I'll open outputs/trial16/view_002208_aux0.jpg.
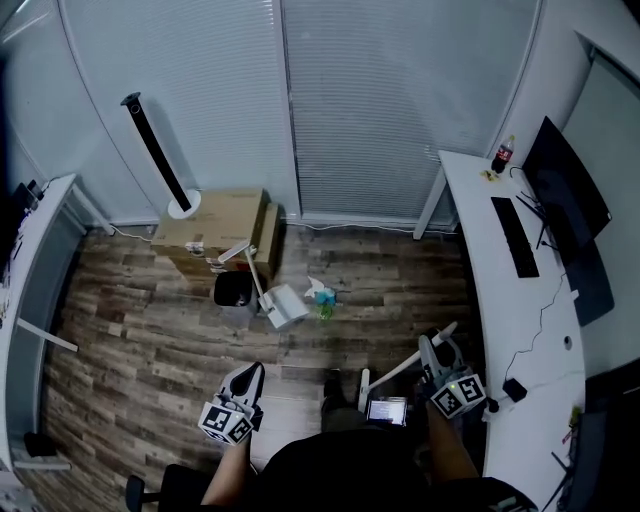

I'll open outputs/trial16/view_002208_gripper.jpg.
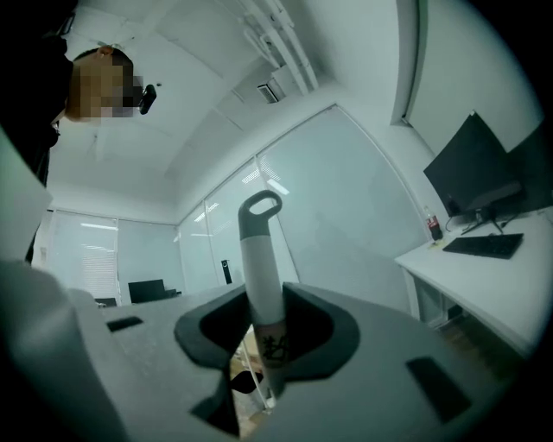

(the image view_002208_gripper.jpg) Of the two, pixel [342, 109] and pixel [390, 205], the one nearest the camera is pixel [390, 205].
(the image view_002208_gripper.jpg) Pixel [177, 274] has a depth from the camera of 1.98 meters.
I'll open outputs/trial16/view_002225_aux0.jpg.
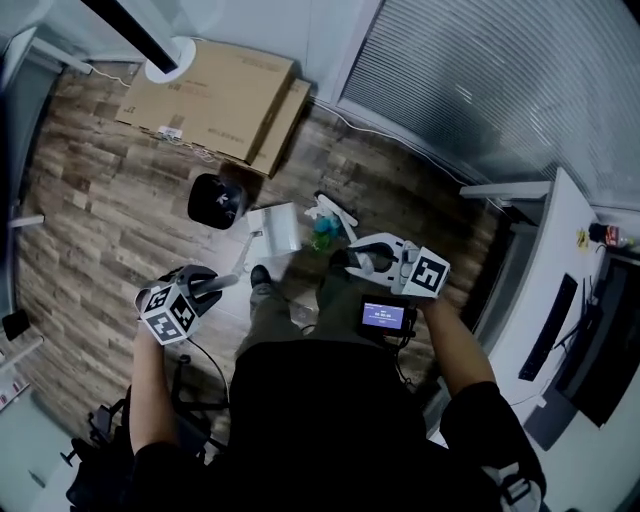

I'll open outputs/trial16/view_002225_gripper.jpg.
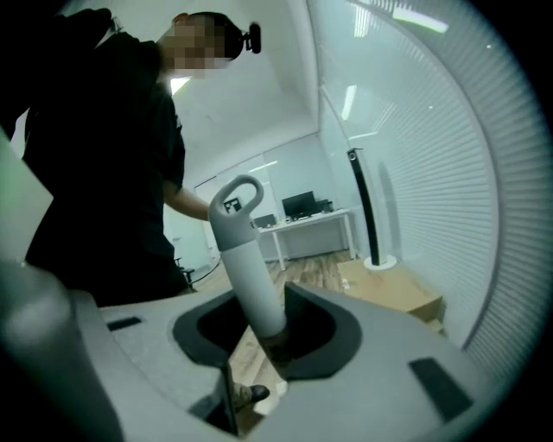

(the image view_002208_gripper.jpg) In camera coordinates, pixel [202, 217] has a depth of 1.90 meters.
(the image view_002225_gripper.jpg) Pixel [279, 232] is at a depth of 2.50 meters.
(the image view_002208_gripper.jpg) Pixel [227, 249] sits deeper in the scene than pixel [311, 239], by 0.47 meters.
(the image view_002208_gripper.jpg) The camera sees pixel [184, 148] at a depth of 2.10 meters.
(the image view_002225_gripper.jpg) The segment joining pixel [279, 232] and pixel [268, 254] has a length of 0.54 meters.
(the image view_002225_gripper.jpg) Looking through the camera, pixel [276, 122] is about 2.32 meters away.
